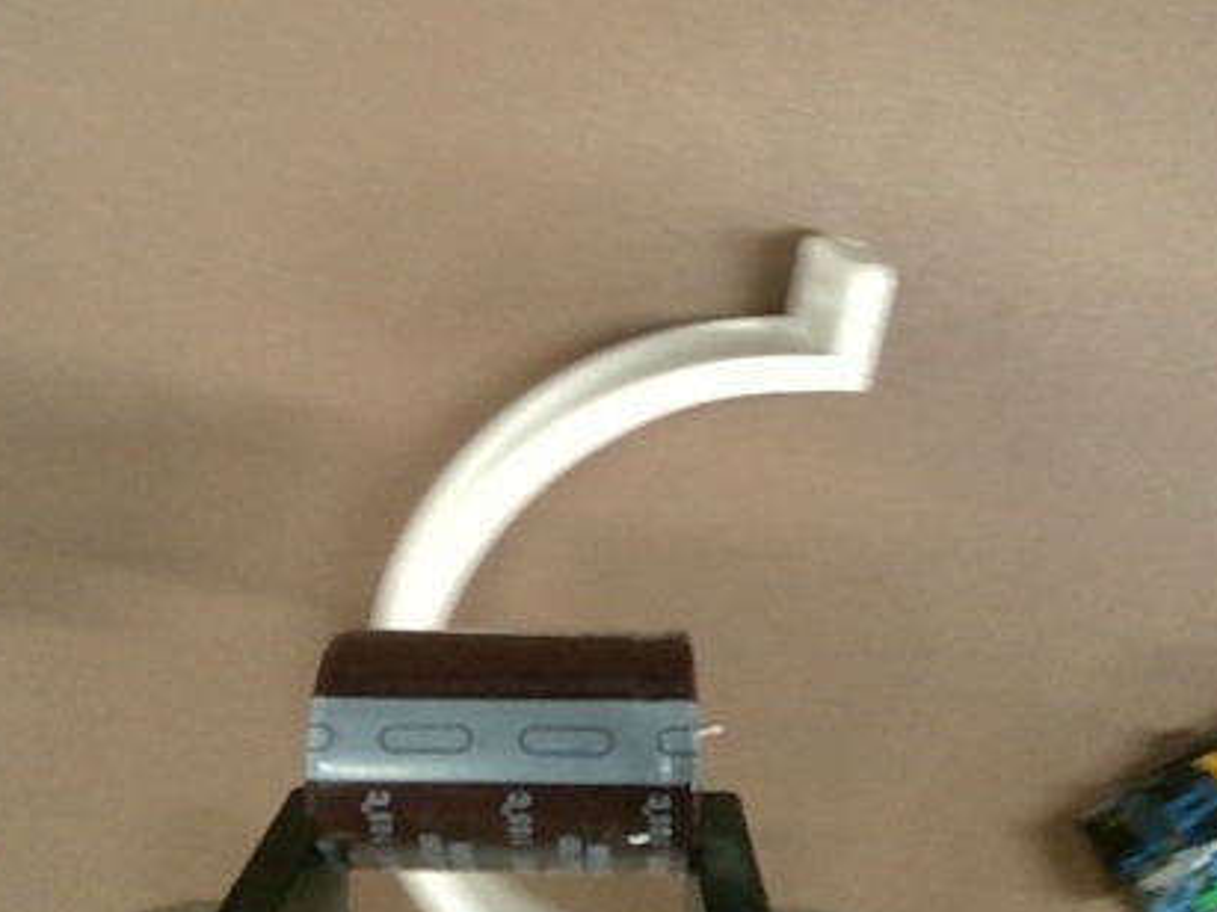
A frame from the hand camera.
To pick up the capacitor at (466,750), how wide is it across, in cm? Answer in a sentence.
I'd estimate 2.8 centimeters.

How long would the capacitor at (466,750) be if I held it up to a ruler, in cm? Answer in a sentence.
That's around 4.6 centimeters.

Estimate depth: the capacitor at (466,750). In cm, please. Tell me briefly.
Depth: 13.4 centimeters.

